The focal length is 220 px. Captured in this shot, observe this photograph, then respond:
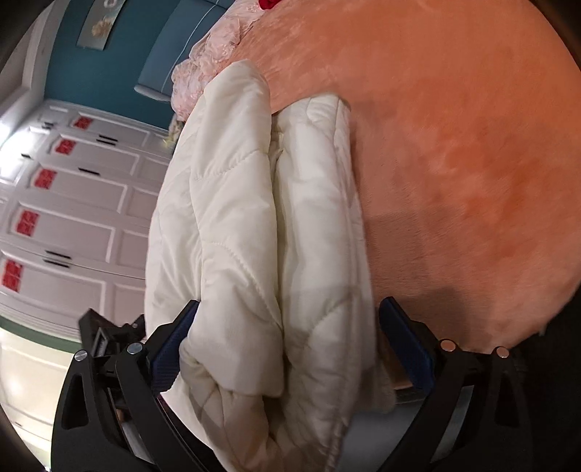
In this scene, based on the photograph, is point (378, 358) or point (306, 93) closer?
point (378, 358)

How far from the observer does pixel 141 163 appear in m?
1.63

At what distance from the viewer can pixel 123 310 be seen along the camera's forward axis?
106.0 centimetres

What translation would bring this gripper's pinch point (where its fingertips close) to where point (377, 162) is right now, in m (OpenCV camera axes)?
(0.054, -0.083, 0.001)

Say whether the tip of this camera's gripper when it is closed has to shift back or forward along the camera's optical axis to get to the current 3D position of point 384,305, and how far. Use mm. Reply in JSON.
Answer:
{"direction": "back", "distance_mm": 32}

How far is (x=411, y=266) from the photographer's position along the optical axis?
10.1cm

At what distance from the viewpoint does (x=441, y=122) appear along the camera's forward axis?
0.316 feet

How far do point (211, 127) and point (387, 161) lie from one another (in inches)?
4.38

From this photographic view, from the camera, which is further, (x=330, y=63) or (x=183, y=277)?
(x=330, y=63)

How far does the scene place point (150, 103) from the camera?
1.61 metres

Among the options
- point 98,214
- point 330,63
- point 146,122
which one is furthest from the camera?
point 146,122

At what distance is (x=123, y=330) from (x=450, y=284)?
242 millimetres

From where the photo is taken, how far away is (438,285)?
8.9 cm

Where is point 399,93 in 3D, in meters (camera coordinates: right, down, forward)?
(0.077, -0.100, 0.121)

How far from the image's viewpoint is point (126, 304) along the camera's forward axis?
1.10 meters

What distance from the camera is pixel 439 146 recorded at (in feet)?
0.32

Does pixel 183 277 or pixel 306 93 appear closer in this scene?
pixel 183 277

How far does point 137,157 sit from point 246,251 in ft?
7.15

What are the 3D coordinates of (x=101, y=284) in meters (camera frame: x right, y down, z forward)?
(-1.201, 0.307, 1.021)

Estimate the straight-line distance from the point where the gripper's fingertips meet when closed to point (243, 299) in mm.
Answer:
47

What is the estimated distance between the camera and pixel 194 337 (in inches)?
3.25

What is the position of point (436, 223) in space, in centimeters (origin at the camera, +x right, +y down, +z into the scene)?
(7.4, -0.6, 9.5)

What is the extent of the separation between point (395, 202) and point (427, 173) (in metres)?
0.03

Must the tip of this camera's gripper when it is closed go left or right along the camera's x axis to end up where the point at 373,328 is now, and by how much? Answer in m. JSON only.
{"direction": "right", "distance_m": 0.041}

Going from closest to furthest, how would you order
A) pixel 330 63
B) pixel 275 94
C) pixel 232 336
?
pixel 232 336 < pixel 330 63 < pixel 275 94

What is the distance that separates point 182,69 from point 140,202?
3.519 feet

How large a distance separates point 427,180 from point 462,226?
32mm
